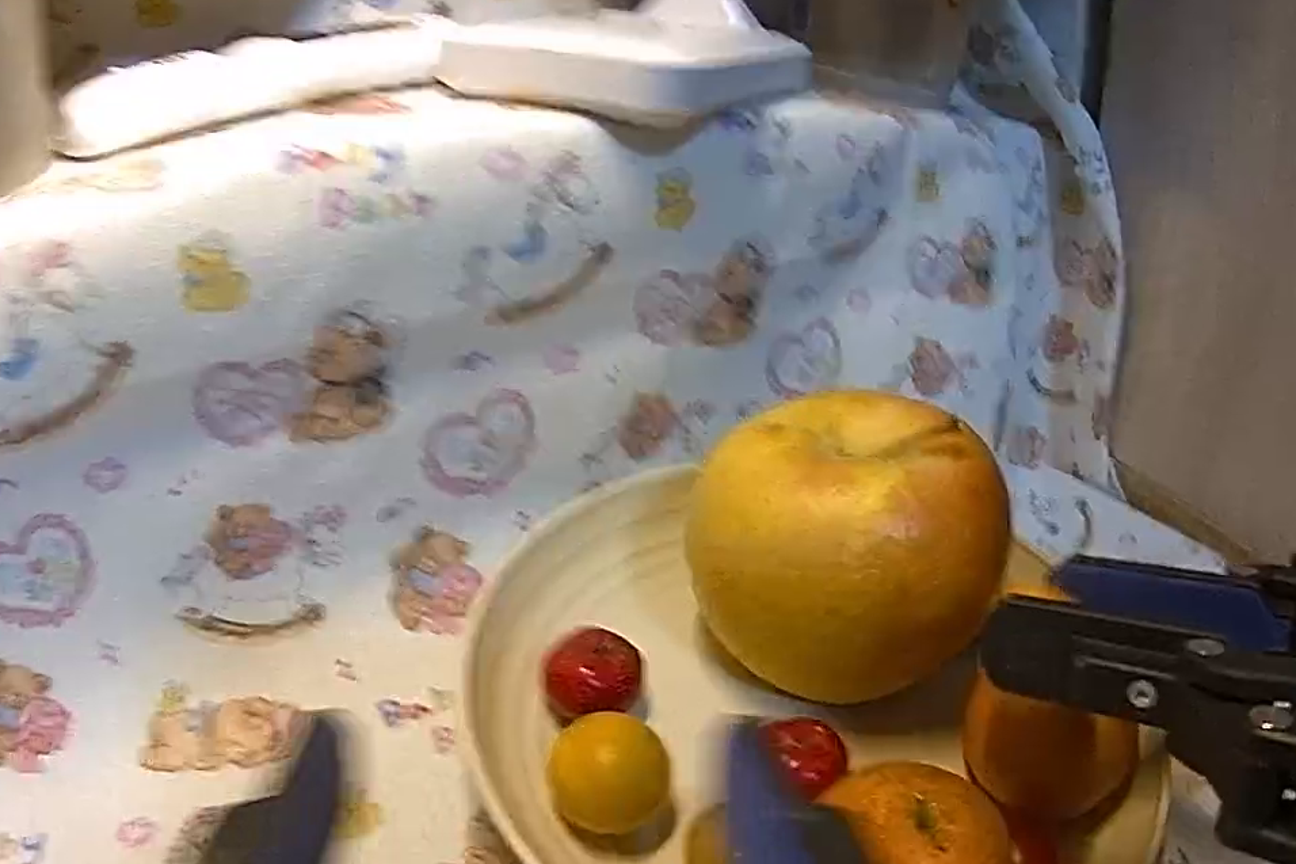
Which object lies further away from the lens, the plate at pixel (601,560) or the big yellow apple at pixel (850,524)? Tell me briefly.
Probably the plate.

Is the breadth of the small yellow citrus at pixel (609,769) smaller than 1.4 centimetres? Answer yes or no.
No

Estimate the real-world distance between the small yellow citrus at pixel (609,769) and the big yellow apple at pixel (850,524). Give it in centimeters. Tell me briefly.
Roughly 7.7 centimetres.

